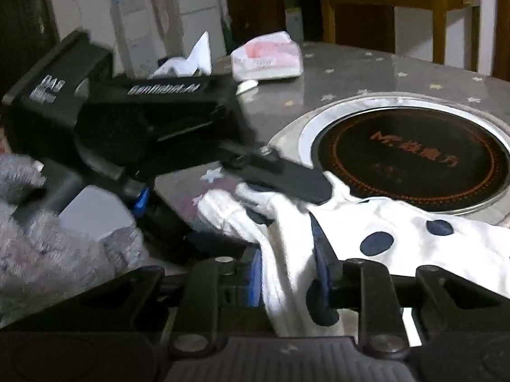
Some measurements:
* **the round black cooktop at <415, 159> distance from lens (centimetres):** 33.6
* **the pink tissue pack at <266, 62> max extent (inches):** 4.7
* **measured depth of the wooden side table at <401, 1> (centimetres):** 142.3
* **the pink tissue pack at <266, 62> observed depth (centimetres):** 53.8
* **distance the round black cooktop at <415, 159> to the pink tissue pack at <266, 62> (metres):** 0.311
